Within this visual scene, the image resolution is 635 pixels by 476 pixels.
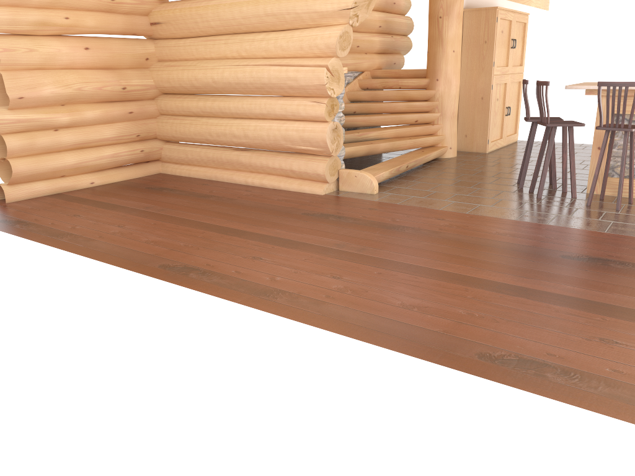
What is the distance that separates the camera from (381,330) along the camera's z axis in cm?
331

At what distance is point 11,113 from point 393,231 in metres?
4.81

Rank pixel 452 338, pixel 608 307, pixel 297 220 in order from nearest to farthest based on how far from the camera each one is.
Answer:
pixel 452 338, pixel 608 307, pixel 297 220

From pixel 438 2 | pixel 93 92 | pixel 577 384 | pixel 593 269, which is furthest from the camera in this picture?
pixel 438 2

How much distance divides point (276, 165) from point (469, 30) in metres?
4.61

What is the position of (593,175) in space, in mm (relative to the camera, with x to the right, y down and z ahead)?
(3282, -749, 6548)

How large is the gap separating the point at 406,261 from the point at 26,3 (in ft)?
18.1

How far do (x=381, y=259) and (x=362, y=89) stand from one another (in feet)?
18.7

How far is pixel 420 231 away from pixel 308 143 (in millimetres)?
2158

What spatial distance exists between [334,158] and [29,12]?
4047 millimetres

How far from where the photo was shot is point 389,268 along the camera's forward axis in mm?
4316

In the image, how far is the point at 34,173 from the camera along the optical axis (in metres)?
6.91

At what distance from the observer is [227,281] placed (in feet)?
13.5

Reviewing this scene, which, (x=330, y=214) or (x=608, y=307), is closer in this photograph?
(x=608, y=307)

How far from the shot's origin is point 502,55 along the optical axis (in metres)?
9.68

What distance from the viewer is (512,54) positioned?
9.97 meters

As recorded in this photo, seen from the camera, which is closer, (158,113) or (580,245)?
(580,245)

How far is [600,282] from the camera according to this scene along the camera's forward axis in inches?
156

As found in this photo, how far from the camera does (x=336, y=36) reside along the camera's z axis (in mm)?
6270

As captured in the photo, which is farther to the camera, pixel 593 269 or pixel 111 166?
pixel 111 166

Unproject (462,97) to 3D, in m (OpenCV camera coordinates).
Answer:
(2.56, -2.49, 9.74)

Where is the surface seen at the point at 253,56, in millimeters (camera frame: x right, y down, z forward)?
(-822, -2353, 7111)

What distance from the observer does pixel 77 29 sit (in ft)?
23.5
